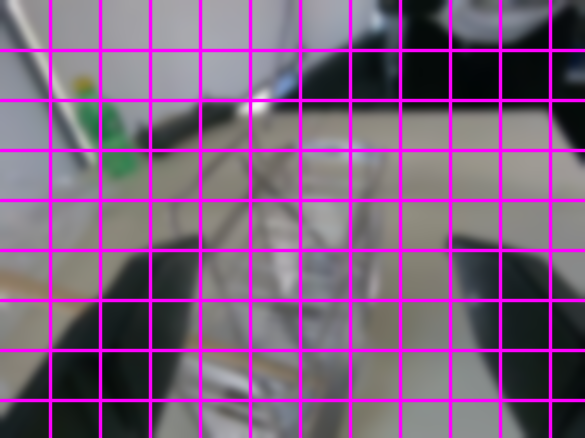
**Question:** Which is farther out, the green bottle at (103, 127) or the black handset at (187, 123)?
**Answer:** The black handset

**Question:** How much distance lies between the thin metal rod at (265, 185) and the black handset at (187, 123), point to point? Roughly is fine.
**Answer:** 53 cm

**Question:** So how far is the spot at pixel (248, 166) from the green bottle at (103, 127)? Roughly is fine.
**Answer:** 45 cm

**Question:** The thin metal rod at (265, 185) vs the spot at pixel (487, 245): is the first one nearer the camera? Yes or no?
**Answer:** No

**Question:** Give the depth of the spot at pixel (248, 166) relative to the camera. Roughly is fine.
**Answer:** 25 cm

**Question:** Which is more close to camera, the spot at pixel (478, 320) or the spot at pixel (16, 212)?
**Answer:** The spot at pixel (478, 320)

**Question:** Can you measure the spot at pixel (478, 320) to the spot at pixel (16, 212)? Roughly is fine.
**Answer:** 63 cm

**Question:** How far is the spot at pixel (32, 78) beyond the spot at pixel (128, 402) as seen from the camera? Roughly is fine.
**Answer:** 75 cm

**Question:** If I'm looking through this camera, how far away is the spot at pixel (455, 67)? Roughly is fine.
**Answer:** 85 cm

